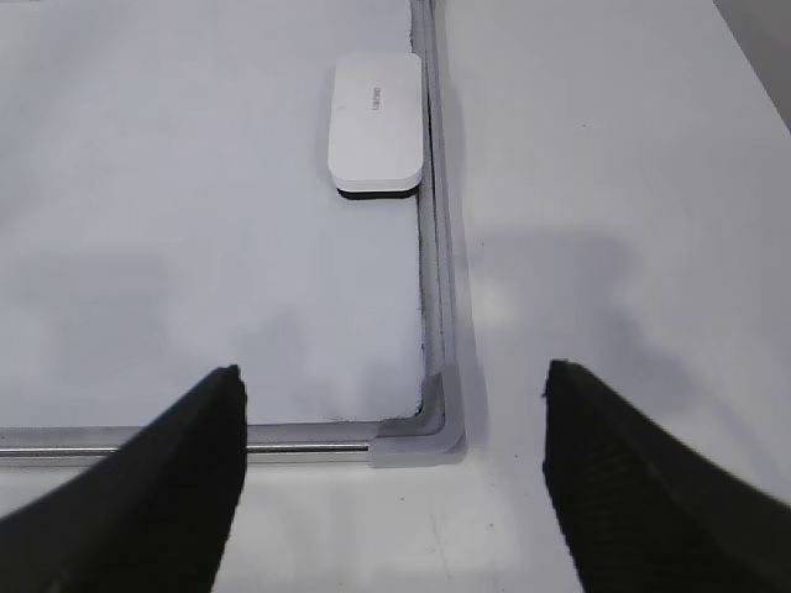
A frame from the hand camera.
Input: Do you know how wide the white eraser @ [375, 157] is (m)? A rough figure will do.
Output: Around 0.06 metres.
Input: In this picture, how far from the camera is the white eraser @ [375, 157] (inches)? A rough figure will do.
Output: Around 15 inches.
